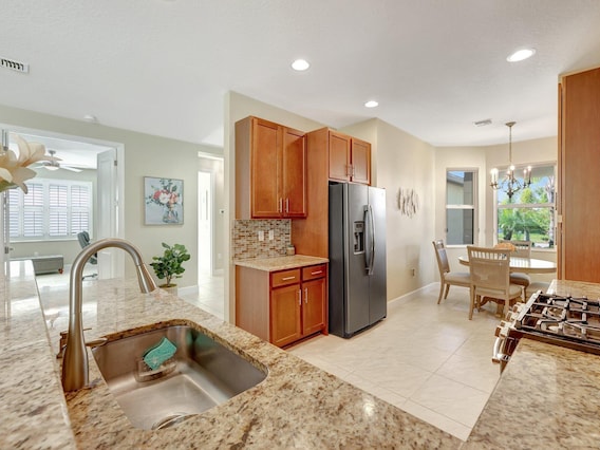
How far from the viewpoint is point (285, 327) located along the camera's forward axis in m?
2.88

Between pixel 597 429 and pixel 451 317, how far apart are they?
3.63 m

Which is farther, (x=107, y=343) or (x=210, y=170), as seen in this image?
(x=210, y=170)

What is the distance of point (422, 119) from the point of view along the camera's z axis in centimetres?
412

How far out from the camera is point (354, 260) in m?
3.23

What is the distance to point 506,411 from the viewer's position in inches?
26.0

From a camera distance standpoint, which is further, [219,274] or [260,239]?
[219,274]

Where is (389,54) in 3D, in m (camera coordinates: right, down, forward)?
(0.77, -1.47, 2.48)

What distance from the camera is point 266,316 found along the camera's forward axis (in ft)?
9.04

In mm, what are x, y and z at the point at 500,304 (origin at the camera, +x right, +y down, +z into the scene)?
(2696, 1074, 3861)

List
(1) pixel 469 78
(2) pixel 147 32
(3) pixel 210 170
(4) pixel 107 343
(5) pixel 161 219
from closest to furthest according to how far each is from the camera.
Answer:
(4) pixel 107 343 < (2) pixel 147 32 < (1) pixel 469 78 < (5) pixel 161 219 < (3) pixel 210 170

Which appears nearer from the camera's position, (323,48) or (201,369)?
(201,369)

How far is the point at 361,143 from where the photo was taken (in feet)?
12.6

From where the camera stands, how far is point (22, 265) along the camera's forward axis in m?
2.03

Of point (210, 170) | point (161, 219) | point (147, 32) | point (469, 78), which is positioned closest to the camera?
point (147, 32)

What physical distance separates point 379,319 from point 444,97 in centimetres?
279

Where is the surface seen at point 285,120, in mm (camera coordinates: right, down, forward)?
(-182, -1331, 3700)

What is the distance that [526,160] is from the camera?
5.15 metres

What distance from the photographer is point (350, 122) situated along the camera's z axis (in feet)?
13.7

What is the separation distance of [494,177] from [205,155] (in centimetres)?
493

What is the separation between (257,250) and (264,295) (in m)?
0.72

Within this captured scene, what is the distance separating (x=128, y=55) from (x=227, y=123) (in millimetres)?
1015

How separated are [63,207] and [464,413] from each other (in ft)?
31.5
